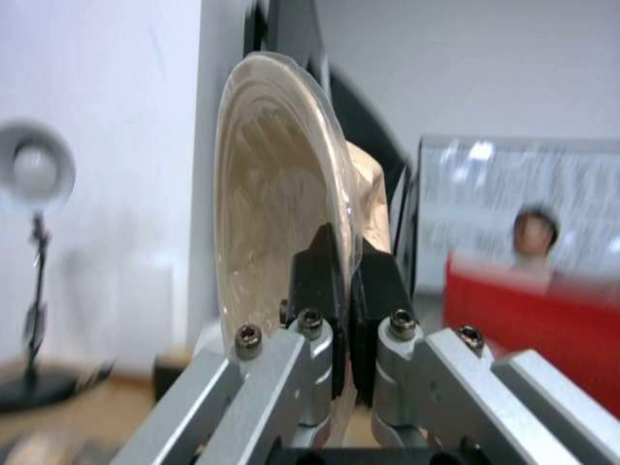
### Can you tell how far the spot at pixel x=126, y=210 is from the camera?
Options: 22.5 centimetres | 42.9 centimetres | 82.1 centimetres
82.1 centimetres

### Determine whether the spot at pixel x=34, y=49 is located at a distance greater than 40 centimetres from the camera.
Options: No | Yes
Yes

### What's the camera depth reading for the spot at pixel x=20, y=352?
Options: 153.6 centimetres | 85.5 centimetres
85.5 centimetres

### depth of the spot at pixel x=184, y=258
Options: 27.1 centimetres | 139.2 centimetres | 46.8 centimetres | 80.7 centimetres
80.7 centimetres

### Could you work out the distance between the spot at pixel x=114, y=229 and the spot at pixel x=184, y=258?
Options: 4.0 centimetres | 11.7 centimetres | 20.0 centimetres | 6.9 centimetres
20.0 centimetres

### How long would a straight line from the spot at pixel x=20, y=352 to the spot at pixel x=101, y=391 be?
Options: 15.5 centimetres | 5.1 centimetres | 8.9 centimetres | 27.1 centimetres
27.1 centimetres

